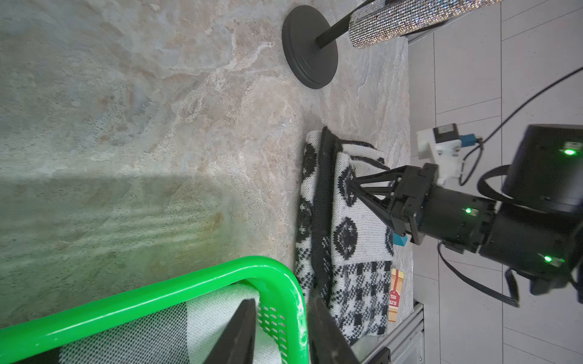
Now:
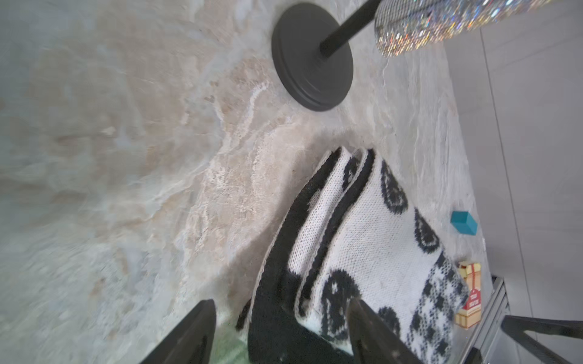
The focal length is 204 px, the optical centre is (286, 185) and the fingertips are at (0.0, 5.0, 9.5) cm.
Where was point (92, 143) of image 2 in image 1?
[141, 7]
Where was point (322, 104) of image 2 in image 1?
[312, 80]
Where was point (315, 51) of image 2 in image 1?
[312, 42]
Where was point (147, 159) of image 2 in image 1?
[174, 40]
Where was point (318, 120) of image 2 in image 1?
[303, 91]
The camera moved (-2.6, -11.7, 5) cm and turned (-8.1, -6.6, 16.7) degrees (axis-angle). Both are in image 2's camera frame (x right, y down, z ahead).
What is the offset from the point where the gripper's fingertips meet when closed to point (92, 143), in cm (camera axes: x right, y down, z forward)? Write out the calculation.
Same point in image 1: (141, 7)
Lens distortion: small, but non-square pixels can throw off triangulation
Depth by eye ≈ 14.3 cm
Right of the camera ≈ -13.7 cm
Down from the camera ≈ -2.8 cm
Offset = (right, down, depth) - fingertips = (-13.7, -2.8, 14.3) - (0.0, 5.0, 9.5) = (-13.7, -7.8, 4.8) cm
Would closing now pinch that exact spot? no
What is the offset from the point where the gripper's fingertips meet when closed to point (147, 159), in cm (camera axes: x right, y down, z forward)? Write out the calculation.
Same point in image 1: (174, 40)
Lens distortion: small, but non-square pixels can throw off triangulation
Depth by eye ≈ 15.9 cm
Right of the camera = (x - centre x) × depth / focal length = (147 - 286) × 15.9 / 204 = -10.8 cm
Down from the camera = (y - centre y) × depth / focal length = (159 - 185) × 15.9 / 204 = -2.0 cm
Offset = (right, down, depth) - fingertips = (-10.8, -2.0, 15.9) - (0.0, 5.0, 9.5) = (-10.8, -7.0, 6.4) cm
Would closing now pinch that exact spot? no
